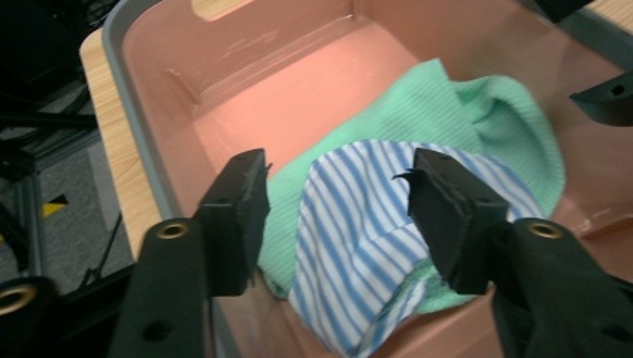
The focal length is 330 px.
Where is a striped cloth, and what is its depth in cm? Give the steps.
Position in the image: (366, 230)
Endpoints: (352, 143), (444, 307)
Size in the image = sqrt((444 - 352)^2 + (307 - 143)^2) = 188 px
True size: about 10.0 cm
Distance = focal length * true size / size in the image = 330 * 10.0 / 188 = 17.6 cm
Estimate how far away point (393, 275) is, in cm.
14.7
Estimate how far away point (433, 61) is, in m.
0.198
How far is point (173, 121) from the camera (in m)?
0.205
